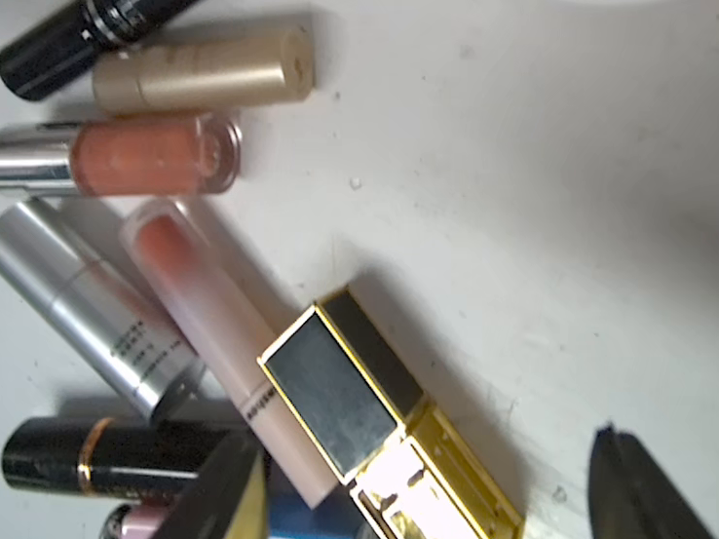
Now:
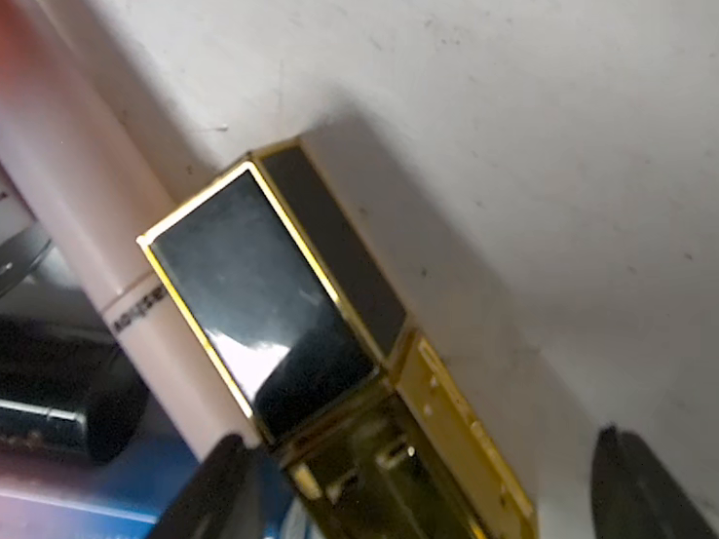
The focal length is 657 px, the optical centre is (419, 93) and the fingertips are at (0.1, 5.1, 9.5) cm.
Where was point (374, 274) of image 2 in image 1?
[400, 367]
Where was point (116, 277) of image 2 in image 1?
[246, 385]
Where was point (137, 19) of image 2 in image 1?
[246, 224]
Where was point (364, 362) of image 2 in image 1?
[392, 422]
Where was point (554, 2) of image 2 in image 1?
[490, 182]
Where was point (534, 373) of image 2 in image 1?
[509, 426]
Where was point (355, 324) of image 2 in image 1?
[384, 398]
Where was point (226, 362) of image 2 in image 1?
[312, 430]
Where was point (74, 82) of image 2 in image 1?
[213, 267]
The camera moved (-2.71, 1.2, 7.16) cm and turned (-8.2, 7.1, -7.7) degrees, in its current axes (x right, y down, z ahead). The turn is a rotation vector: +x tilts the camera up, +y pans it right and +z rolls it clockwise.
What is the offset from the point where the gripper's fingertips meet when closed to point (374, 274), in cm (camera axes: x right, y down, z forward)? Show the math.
Match in image 1: (400, 367)
Lens distortion: small
With the camera's turn undone = (400, 367) rotated by (8.2, -7.1, 7.7) degrees = (291, 255)
Parallax in x = 291 - 374 = -83 px
Pixels from centre = 291 - 419 = -128 px
Depth = (focal length · move right - pixels from centre · move ahead) / parallax = (657 · (-2.71) - (-128) · 7.16) / (-83) = (-1780.47 - (-916.48)) / (-83) = -863.99 / (-83) = 10.4 cm
Right of the camera ≈ -0.7 cm
Down from the camera ≈ 2.7 cm
From the fingertips = (right, down, depth) - fingertips = (-0.7, 2.7, 10.4) - (0.1, 5.1, 9.5) = (-0.8, -2.4, 0.9) cm
Between the fingers? no
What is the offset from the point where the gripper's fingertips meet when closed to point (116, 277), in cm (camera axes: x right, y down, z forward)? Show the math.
Match in image 1: (246, 385)
Lens distortion: small, but non-square pixels can throw off triangulation
Estimated depth ≈ 10.6 cm
Right of the camera ≈ -4.9 cm
Down from the camera ≈ 2.8 cm
From the fingertips = (right, down, depth) - fingertips = (-4.9, 2.8, 10.6) - (0.1, 5.1, 9.5) = (-5.0, -2.3, 1.1) cm
Between the fingers? no
